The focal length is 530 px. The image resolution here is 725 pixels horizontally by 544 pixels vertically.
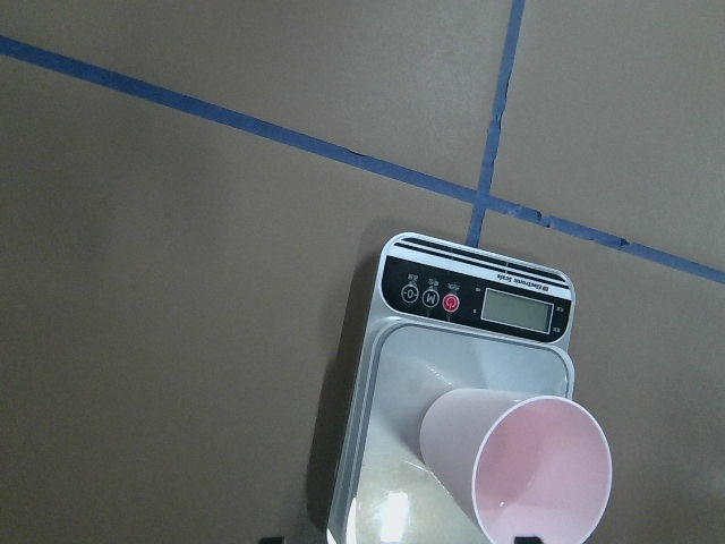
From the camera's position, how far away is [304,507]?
331 mm

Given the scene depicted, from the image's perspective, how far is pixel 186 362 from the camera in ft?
1.03

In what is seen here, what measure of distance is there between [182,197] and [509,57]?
25.0 centimetres

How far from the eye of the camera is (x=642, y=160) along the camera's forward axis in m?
0.42

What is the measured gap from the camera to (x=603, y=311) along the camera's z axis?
403mm

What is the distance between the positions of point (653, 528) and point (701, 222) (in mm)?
250

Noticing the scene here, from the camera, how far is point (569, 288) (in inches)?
14.52

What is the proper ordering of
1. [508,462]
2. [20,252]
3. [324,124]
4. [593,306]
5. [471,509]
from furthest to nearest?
[593,306] > [324,124] > [508,462] > [20,252] > [471,509]

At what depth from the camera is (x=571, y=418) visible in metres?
0.27

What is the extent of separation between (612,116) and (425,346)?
24.3 cm

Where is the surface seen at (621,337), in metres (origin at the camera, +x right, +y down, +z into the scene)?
(0.200, 0.048, 0.408)

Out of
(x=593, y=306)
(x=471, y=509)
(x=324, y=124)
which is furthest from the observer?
(x=593, y=306)

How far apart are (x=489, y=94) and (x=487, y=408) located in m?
0.23

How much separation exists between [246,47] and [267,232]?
116 millimetres

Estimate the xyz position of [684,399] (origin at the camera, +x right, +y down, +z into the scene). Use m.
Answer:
(0.260, 0.101, 0.425)

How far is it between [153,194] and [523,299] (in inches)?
9.69

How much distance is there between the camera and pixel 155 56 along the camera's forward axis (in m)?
0.31

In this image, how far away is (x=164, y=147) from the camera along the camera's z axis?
1.024 feet

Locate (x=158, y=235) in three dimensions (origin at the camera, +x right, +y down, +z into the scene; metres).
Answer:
(-0.121, -0.024, 0.310)

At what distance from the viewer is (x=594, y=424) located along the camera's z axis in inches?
10.29

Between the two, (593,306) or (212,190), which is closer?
(212,190)

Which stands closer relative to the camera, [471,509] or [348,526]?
[471,509]

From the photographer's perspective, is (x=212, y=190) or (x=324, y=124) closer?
(x=212, y=190)
